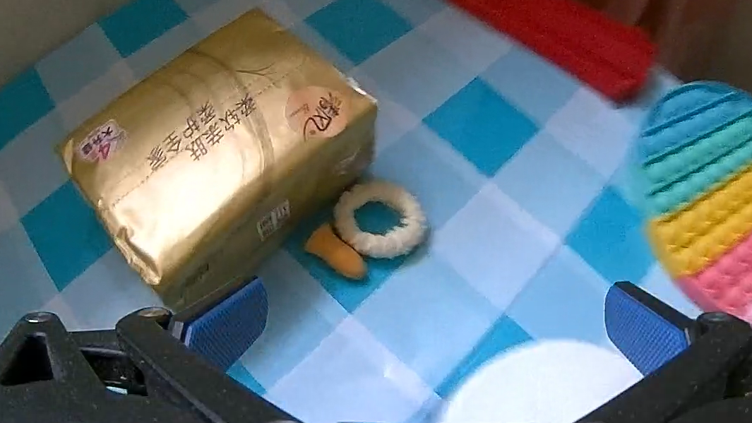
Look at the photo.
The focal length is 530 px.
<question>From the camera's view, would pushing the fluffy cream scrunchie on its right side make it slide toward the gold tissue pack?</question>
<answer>Yes</answer>
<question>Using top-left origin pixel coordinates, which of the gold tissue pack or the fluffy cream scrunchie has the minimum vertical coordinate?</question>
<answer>The gold tissue pack</answer>
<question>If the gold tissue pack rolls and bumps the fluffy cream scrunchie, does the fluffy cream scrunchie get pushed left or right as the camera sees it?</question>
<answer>Right</answer>
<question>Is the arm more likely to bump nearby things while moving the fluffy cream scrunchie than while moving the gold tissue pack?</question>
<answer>No</answer>
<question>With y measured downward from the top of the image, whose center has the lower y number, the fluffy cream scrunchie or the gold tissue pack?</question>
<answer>The gold tissue pack</answer>
